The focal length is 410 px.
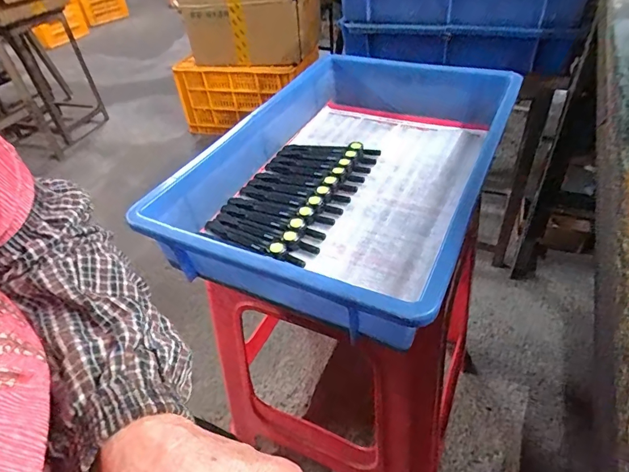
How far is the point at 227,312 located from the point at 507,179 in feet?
3.013

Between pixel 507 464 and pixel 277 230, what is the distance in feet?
1.942

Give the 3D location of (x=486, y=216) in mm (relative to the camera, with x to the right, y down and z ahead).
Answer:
(482, -53, 1163)

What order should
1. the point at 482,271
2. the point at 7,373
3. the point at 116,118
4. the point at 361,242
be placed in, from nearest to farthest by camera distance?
the point at 7,373 < the point at 361,242 < the point at 482,271 < the point at 116,118

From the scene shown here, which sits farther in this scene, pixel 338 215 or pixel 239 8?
pixel 239 8

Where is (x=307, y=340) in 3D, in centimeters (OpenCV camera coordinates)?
(-1.6, 22.8, 90.7)

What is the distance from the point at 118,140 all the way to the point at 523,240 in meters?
1.770

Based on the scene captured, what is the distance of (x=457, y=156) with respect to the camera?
0.521 m

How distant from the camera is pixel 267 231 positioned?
44.6cm

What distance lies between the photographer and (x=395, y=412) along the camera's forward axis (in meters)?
0.505

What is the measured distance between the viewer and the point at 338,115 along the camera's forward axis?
0.663m

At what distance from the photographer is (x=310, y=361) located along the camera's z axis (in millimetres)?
878

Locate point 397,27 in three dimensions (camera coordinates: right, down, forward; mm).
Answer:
(154, -385, 765)

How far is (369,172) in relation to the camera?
0.519 meters

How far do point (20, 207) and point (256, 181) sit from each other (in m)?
0.292

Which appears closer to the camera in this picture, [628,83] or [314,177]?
[628,83]

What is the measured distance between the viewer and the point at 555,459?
69.3cm

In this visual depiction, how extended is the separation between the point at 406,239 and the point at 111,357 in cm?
30.2

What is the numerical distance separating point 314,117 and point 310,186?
20.5 cm

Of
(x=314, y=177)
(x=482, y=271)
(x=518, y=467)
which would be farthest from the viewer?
(x=482, y=271)

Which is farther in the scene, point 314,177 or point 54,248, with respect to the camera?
point 314,177

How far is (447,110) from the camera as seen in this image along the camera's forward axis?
0.595 metres

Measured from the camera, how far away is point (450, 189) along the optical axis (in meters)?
0.477
